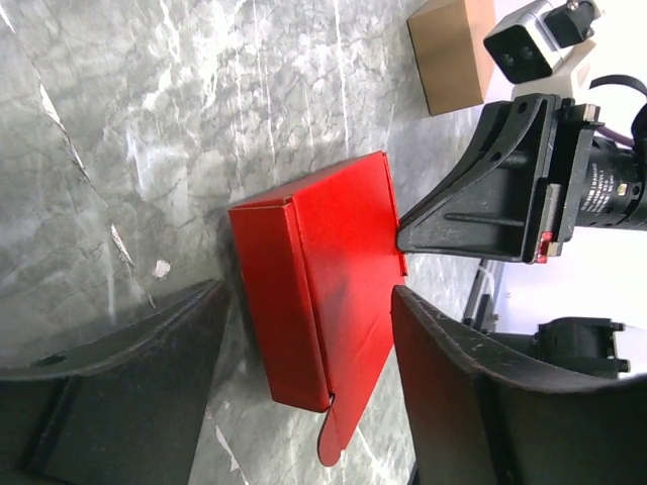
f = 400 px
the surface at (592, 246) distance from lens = 66.2 cm
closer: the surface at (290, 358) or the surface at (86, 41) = the surface at (86, 41)
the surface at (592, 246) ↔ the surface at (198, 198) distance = 72.1 cm
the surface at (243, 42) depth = 17.2 cm
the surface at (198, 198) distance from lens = 14.8 cm
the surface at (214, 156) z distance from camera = 15.5 cm
